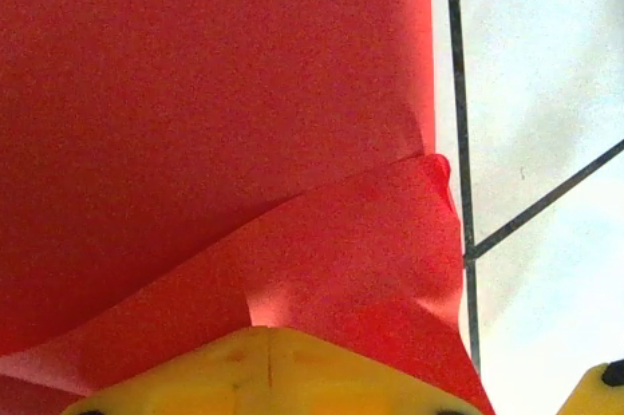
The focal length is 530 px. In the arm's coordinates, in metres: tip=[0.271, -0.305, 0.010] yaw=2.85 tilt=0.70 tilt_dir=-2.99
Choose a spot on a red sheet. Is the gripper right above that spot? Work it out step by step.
Red sheet: pixel (110, 46)
Where the gripper would land: (257, 351)
Error right in the image ≈ -0.026 m
Error up in the image ≈ 0.054 m
Image right, in the arm's axes = (cos(yaw), sin(yaw)) = (cos(2.85), sin(2.85)) = (-0.958, 0.287)
Image up, in the arm's axes = (-sin(yaw), cos(yaw)) = (-0.287, -0.958)
Move = error right · image right + error up · image up = -0.026 · (-0.958, 0.287) + 0.054 · (-0.287, -0.958) = (0.009, -0.059) m
New position = tip + move = (0.271, -0.305) + (0.009, -0.059) = (0.280, -0.364) m
Length of the move = √(0.009² + (-0.059)²) = 0.060 m
Lined up (within 0.02 m)? 0.060 ≥ 0.02, so no
